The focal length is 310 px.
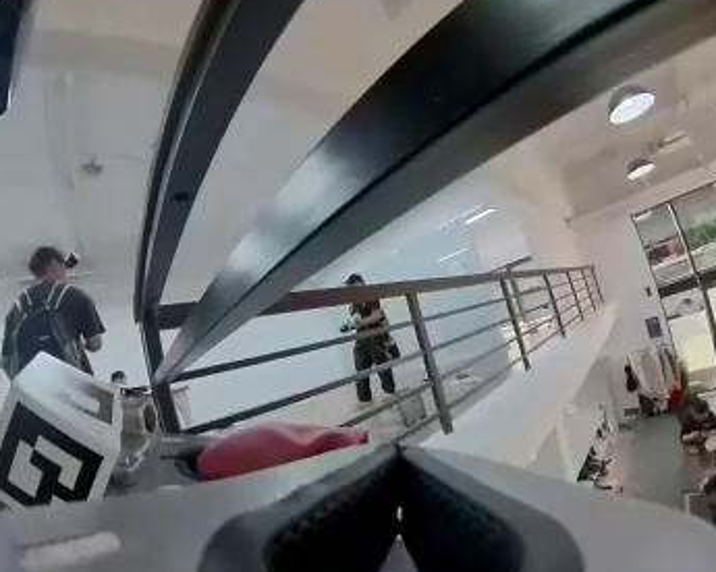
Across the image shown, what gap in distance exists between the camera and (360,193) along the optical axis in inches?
4.13

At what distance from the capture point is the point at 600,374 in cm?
528.6

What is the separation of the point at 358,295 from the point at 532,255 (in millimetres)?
3447

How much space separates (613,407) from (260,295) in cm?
777.1

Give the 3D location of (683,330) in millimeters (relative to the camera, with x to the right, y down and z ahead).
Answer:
(6387, 852, 4225)

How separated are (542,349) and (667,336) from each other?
451.2 cm

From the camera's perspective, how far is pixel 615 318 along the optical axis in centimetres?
495.1

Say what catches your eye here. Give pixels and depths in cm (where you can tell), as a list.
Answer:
- cloth (274, 446): 19.4 cm
- handrail (600, 21)

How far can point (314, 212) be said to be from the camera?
0.402 ft

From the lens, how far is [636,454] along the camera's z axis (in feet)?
11.954

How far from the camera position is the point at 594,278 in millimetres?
5372

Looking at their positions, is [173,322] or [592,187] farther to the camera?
[592,187]

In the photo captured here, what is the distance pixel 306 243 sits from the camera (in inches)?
5.15

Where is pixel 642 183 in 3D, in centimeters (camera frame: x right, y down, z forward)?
(555.7, -213.1, 458.6)

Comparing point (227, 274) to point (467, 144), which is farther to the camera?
point (227, 274)

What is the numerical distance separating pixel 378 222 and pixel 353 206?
0.020 m

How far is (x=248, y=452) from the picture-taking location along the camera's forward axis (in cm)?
18.8

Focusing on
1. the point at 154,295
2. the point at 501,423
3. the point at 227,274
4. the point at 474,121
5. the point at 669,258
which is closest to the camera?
the point at 474,121
